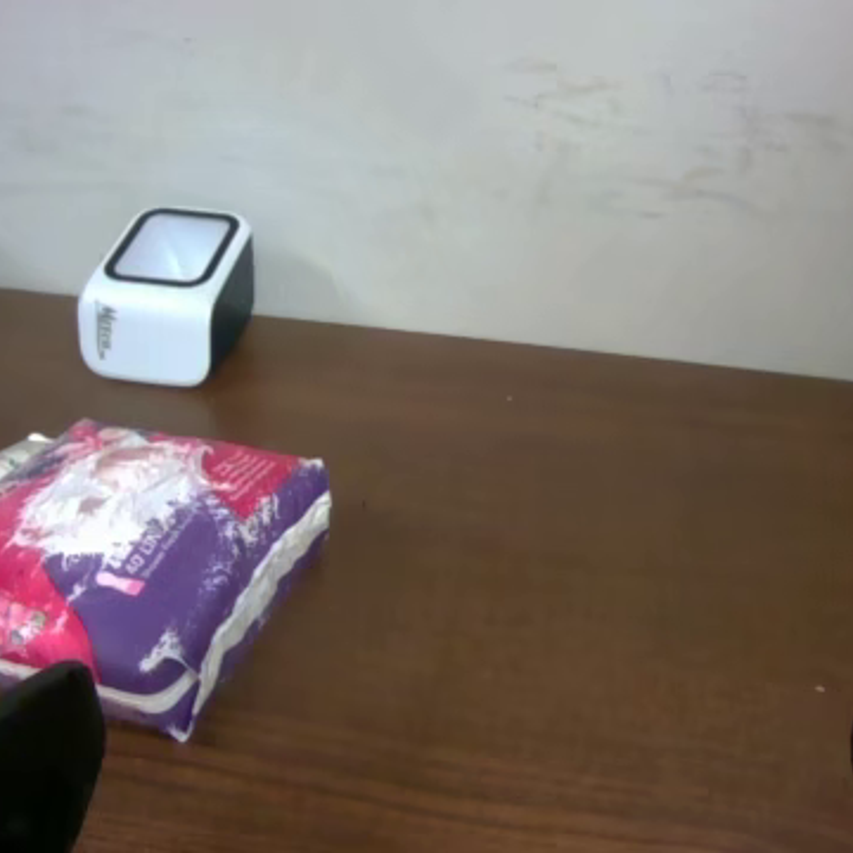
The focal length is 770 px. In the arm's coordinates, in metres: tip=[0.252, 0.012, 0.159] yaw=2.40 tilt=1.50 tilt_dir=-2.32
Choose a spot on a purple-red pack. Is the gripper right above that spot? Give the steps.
Purple-red pack: pixel (114, 565)
Going straight down, the gripper lands: below the picture
Gap right in the picture ≈ -0.122 m
Gap up in the picture ≈ 0.149 m
Picture right, in the arm's axes = (cos(yaw), sin(yaw)) = (cos(2.40), sin(2.40)) = (-0.737, 0.675)
Picture up, in the arm's axes = (-sin(yaw), cos(yaw)) = (-0.675, -0.737)
Move = gap right · picture right + gap up · picture up = -0.122 · (-0.737, 0.675) + 0.149 · (-0.675, -0.737) = (-0.011, -0.192) m
Goal = tip + move = (0.252, 0.012) + (-0.011, -0.192) = (0.241, -0.180) m
Length of the move = √((-0.011)² + (-0.192)²) = 0.192 m
Lined up (within 0.02 m)? 0.192 ≥ 0.02, so no
